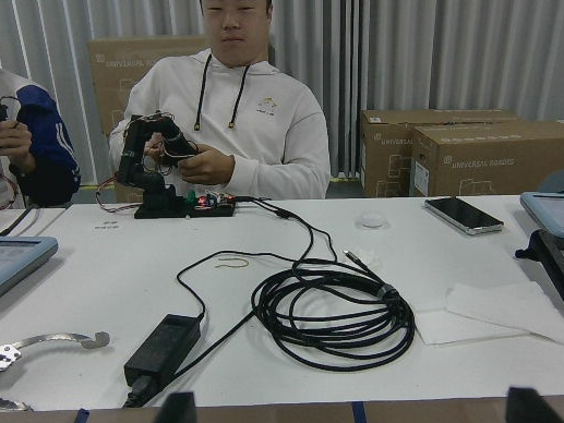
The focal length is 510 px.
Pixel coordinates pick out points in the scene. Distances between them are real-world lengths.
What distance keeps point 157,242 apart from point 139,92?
2.088 feet

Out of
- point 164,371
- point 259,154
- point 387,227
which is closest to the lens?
point 164,371

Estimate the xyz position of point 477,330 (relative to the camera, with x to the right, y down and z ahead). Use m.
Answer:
(0.255, 0.156, 0.648)

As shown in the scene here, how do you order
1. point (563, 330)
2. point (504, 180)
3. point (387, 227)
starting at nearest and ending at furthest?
point (563, 330), point (387, 227), point (504, 180)

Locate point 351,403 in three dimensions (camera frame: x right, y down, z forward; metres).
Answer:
(0.061, 0.169, 0.442)

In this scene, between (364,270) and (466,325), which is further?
(364,270)

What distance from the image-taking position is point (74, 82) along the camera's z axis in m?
3.169

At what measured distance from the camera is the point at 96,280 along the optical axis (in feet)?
2.672

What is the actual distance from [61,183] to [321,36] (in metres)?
2.103

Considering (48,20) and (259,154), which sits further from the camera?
(48,20)

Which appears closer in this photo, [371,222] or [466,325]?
[466,325]

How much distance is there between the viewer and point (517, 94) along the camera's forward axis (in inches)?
126.26

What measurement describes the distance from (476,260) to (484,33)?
2.708 meters

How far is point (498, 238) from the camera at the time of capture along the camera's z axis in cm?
89.7

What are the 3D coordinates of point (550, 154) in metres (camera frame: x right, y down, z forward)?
(1.366, -0.293, 2.515)

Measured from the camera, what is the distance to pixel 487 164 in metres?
2.499

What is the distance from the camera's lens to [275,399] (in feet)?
1.825

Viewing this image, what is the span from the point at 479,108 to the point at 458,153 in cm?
96.1

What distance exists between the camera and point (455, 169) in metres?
2.493

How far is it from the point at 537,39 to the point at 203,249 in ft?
9.838

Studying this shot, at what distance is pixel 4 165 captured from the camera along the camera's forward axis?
125.6 centimetres

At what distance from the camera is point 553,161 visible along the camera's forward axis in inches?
99.57

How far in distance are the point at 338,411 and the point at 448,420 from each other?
9.3cm
